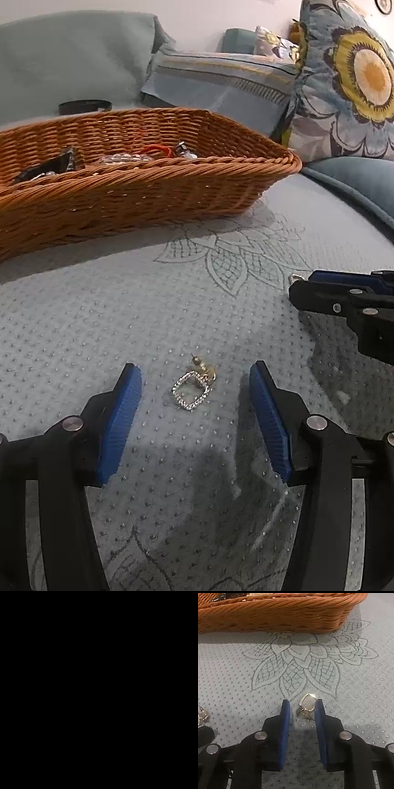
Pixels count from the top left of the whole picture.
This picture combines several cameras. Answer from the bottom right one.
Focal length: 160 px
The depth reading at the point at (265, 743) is 7.8 cm.
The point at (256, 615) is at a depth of 15.1 cm.
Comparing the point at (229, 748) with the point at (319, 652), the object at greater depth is the point at (319, 652).
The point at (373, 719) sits 11.7 cm from the camera.
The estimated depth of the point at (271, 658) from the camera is 16.4 cm.
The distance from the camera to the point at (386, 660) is 14.5 cm.
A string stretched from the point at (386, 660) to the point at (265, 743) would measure 14.2 cm.
